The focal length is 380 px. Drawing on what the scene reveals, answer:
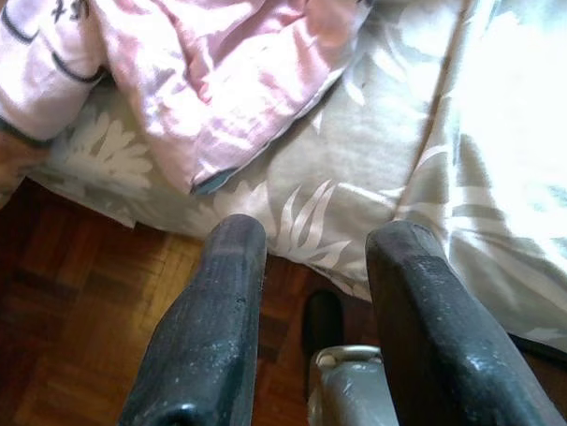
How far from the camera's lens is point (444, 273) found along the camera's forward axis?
6.9cm

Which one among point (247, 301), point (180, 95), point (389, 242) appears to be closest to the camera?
point (247, 301)

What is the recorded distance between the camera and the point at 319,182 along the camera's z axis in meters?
0.271

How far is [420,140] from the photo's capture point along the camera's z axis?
0.260 m

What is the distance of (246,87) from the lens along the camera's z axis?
250 mm

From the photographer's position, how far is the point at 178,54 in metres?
0.231

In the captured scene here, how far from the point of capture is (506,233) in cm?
25.6

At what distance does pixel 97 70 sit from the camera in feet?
0.780

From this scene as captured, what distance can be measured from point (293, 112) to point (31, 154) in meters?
0.182

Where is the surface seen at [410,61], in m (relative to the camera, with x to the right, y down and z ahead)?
(0.091, -0.109, 0.267)

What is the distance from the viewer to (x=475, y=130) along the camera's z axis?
10.22 inches

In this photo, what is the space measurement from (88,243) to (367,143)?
62.5 centimetres

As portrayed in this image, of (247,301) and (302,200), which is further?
(302,200)

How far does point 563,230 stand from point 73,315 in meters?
0.764

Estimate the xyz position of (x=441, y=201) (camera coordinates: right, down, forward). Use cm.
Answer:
(10.9, -0.8, 25.7)

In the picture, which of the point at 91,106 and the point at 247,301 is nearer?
the point at 247,301

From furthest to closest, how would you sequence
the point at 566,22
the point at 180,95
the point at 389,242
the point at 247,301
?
1. the point at 566,22
2. the point at 180,95
3. the point at 389,242
4. the point at 247,301

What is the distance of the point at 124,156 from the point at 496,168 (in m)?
0.263

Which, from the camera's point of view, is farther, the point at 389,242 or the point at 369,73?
the point at 369,73

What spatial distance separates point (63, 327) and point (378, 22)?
29.14 inches

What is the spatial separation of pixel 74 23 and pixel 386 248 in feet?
0.794

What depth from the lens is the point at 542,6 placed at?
0.893 feet

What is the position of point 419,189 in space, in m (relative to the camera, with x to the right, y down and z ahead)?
(0.094, -0.016, 0.258)
